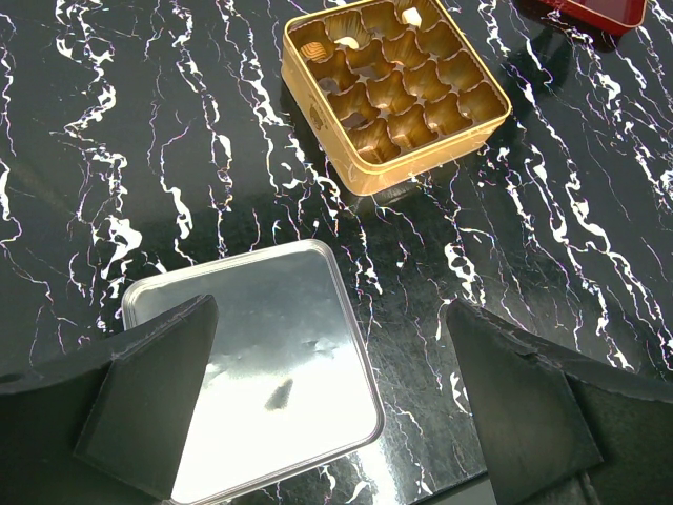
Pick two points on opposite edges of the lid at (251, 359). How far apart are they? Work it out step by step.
Real size ≈ 18.9 cm
Opposite edges: (224, 259), (284, 477)
Size in the image = sqrt((284 - 224)^2 + (477 - 259)^2) = 226 px
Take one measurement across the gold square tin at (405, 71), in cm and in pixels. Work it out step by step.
Real size ≈ 19.2 cm
Opposite edges: (311, 126), (465, 37)
Size in the image = sqrt((465 - 311)^2 + (126 - 37)^2) = 178 px
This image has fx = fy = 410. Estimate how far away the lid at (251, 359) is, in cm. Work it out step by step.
Depth = focal length * real size / size in the image = 410 * 18.9 / 226 = 34.3 cm
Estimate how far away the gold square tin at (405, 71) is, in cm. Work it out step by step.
Depth = focal length * real size / size in the image = 410 * 19.2 / 178 = 44.2 cm
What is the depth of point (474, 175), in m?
0.45
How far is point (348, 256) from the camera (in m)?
0.39
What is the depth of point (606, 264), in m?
0.44
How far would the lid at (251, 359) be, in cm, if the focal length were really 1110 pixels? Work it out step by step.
Depth = focal length * real size / size in the image = 1110 * 18.9 / 226 = 92.8 cm
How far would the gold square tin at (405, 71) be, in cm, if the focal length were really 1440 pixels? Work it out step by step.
Depth = focal length * real size / size in the image = 1440 * 19.2 / 178 = 155.3 cm
